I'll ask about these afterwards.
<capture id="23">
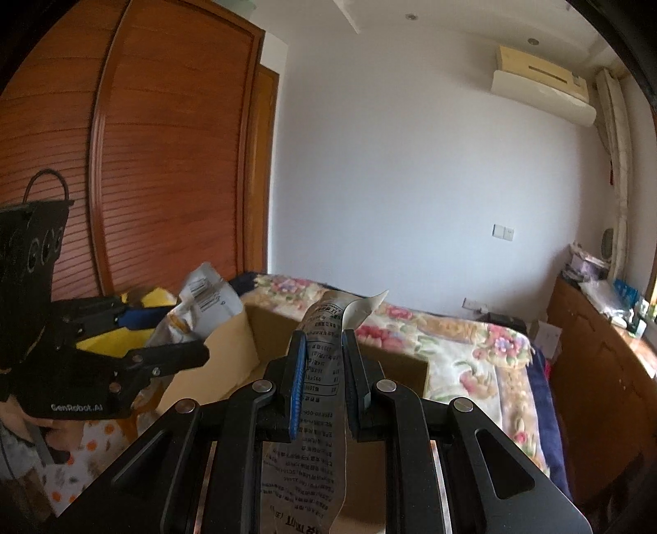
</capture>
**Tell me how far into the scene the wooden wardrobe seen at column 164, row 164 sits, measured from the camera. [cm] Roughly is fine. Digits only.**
71

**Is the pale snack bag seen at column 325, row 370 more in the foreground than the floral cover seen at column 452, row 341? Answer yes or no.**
Yes.

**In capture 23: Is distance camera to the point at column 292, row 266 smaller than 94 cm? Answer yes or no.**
No.

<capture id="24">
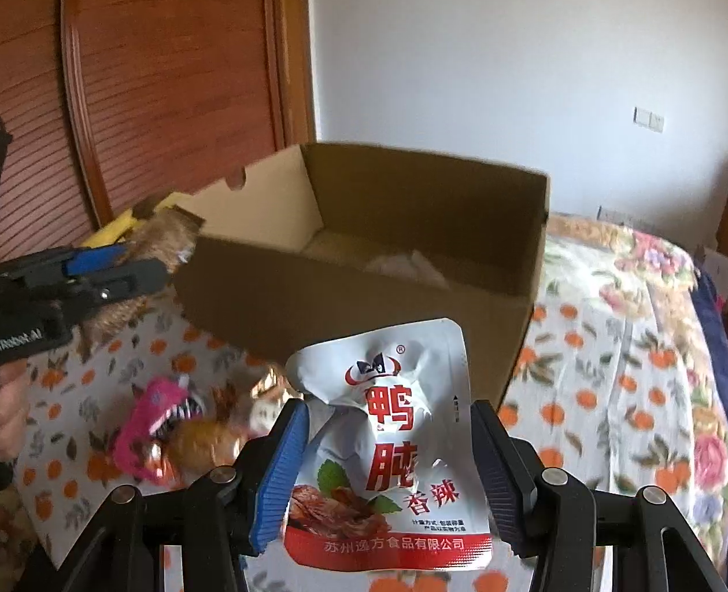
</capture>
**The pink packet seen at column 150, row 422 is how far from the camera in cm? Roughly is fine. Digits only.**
20

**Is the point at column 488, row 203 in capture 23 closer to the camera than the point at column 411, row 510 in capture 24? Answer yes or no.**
No.

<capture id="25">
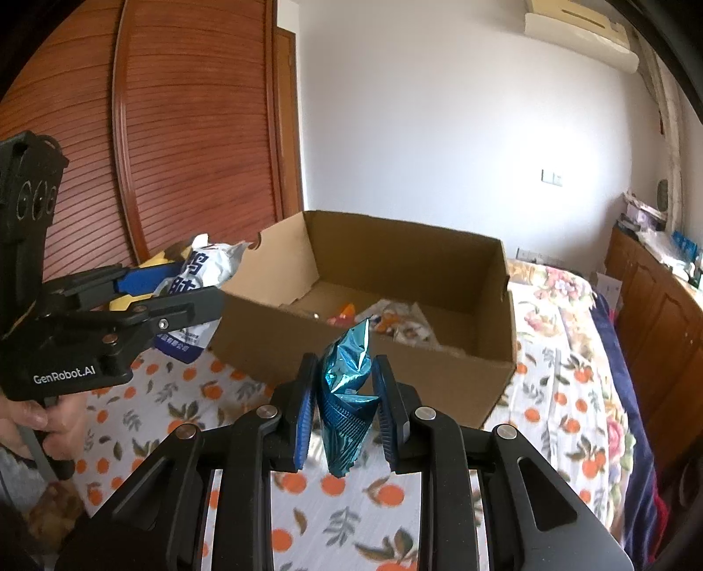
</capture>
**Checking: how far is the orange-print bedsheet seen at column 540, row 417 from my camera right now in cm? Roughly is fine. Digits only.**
21

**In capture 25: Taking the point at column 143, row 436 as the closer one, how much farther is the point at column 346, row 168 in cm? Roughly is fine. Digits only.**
179

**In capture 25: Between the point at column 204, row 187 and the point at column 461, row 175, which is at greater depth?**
point at column 461, row 175

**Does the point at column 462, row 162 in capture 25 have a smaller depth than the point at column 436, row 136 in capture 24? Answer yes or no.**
Yes.

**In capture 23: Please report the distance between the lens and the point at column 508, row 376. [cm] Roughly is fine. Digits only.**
72

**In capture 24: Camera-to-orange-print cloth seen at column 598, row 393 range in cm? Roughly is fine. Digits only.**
24

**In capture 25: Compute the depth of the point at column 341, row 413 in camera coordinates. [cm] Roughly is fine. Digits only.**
9

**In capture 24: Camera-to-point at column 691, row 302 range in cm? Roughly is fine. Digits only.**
69

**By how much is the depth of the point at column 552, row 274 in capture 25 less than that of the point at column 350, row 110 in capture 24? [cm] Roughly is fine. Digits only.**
108

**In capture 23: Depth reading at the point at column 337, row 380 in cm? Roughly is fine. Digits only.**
10

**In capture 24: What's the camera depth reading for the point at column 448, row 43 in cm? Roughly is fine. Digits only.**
150

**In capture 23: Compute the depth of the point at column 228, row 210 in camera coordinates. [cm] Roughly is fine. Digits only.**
107

